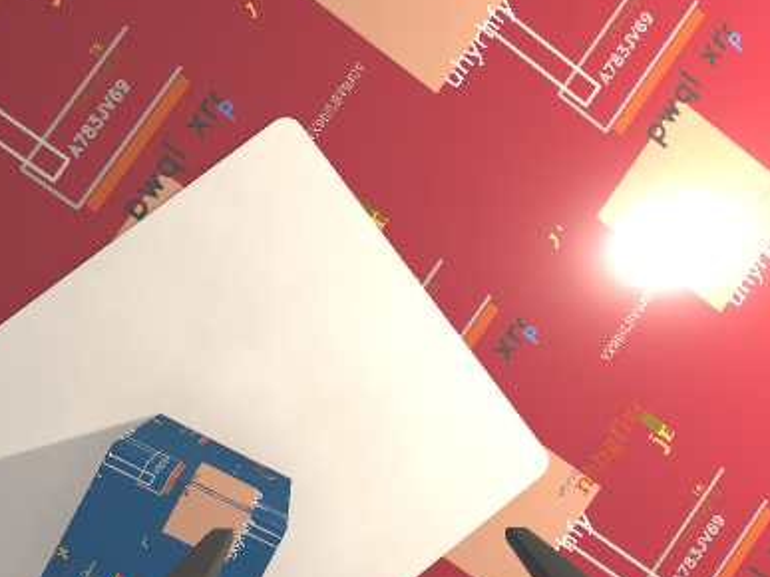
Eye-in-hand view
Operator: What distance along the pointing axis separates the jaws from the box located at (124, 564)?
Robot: About 50 mm, forward only.
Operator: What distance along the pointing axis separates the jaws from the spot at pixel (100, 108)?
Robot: About 126 mm, forward only.
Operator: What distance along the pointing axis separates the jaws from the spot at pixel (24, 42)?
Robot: About 125 mm, forward only.
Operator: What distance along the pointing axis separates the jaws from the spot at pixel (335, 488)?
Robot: About 126 mm, forward only.
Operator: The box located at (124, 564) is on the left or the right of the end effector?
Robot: Looks like left.
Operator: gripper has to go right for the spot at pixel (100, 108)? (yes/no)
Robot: No
